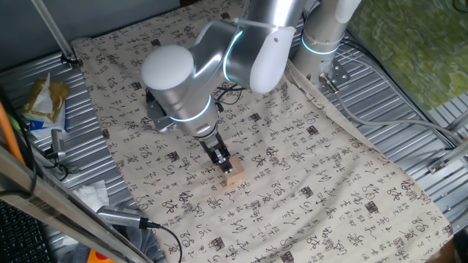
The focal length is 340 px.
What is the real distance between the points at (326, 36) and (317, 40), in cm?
3.1
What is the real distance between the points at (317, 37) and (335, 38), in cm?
5.3
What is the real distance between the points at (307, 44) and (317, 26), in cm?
8.8
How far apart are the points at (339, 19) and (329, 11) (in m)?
0.039
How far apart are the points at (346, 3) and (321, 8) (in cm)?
8.8
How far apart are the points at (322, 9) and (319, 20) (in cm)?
4.0
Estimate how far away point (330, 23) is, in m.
0.966
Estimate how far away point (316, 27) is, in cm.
100.4
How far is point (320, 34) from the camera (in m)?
1.013
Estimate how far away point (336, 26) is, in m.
0.977
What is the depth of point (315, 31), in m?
1.014
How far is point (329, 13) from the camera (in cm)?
94.3
